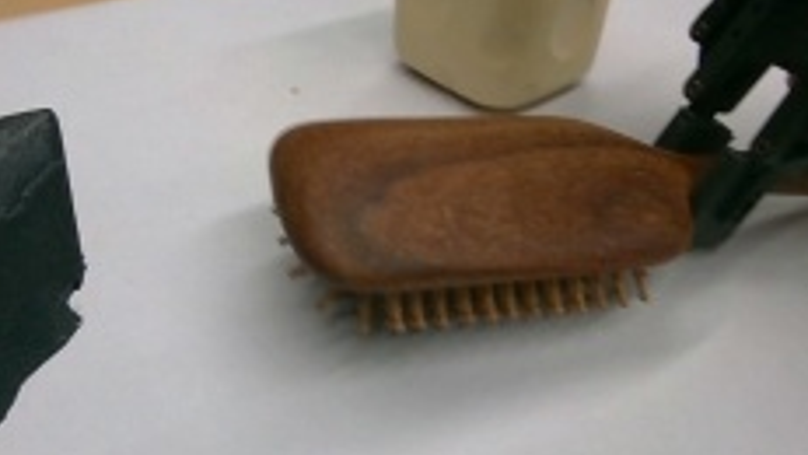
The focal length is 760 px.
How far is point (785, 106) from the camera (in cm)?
24.0
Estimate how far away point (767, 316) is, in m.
0.25
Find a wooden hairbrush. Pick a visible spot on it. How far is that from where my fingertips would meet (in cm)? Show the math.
Where the fingertips would meet: pixel (467, 211), depth ~ 11.2 cm
Wooden hairbrush: pixel (466, 222), depth ~ 22.2 cm
Forward = object depth - fingertip depth = 22.2 - 11.2 = 11.0 cm
Right of the fingertips ~ 1.0 cm
Down from the fingertips ~ 1.0 cm
Straight-line distance = sqrt(forward**2 + right**2 + down**2) = sqrt(11.0**2 + 1.0**2 + 1.0**2) = 11.1 cm
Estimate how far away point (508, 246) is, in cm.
21.9
